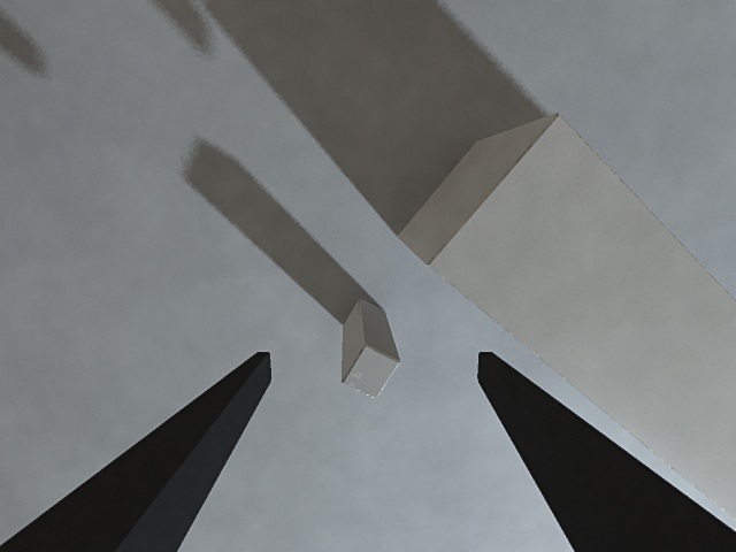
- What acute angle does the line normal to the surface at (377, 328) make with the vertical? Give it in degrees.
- 90°.
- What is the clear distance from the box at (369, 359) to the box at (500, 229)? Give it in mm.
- 41 mm.
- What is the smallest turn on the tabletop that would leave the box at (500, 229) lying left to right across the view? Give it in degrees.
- 39°.
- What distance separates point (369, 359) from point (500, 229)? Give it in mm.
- 77 mm.
